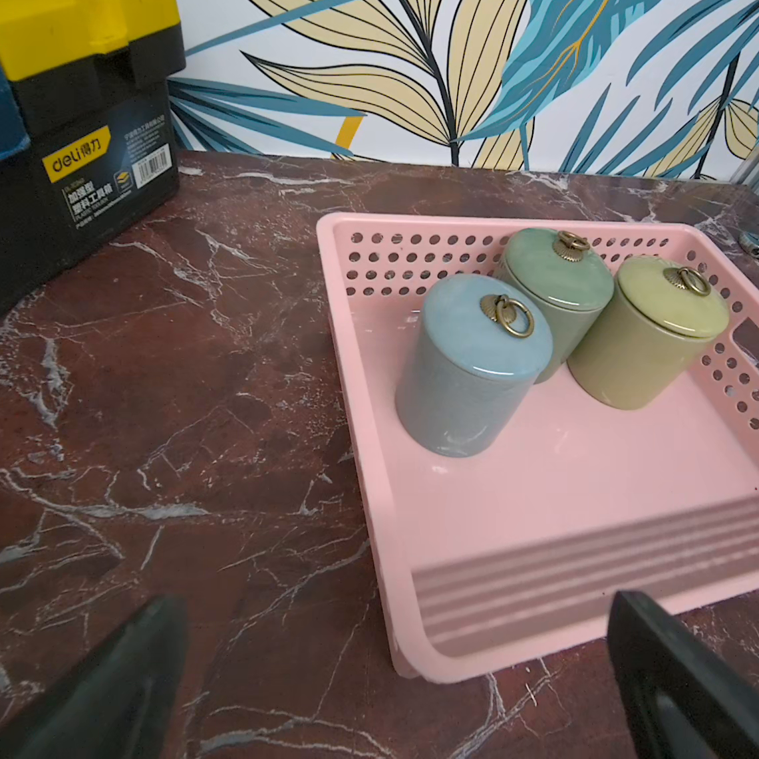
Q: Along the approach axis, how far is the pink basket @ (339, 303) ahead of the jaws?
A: 17.8 cm
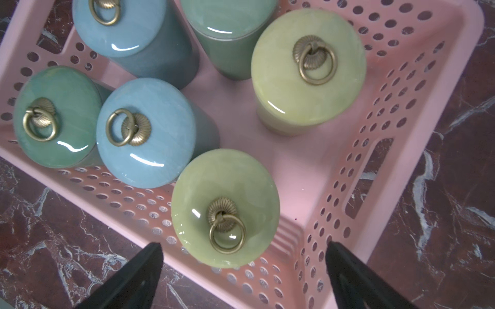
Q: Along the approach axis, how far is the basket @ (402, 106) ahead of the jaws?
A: 7.9 cm
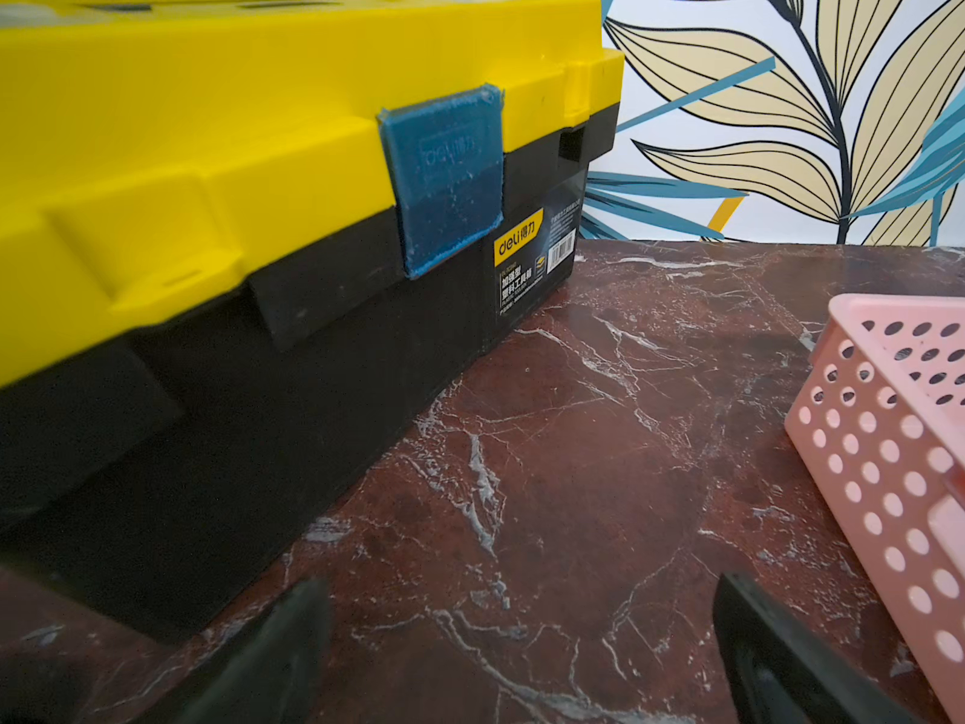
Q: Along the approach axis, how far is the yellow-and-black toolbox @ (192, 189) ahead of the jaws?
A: 4.3 cm
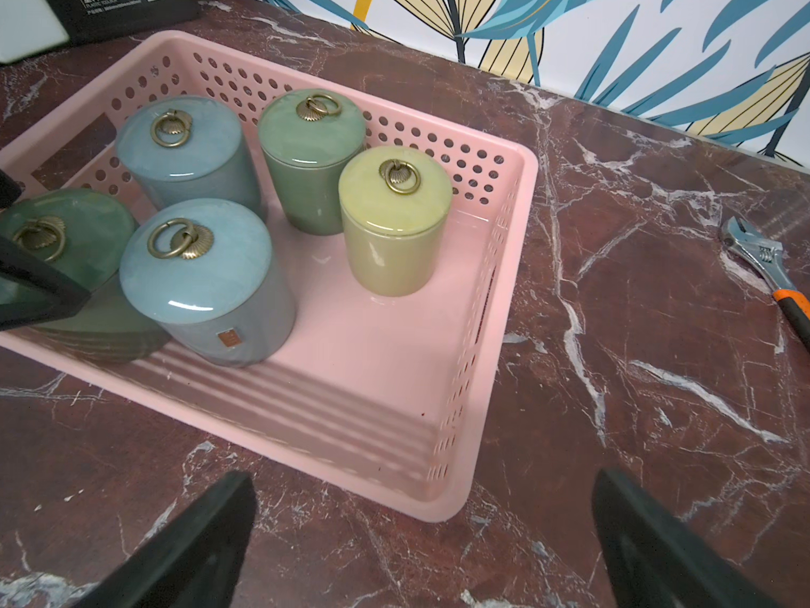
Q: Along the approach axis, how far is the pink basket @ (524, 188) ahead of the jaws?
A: 21.0 cm
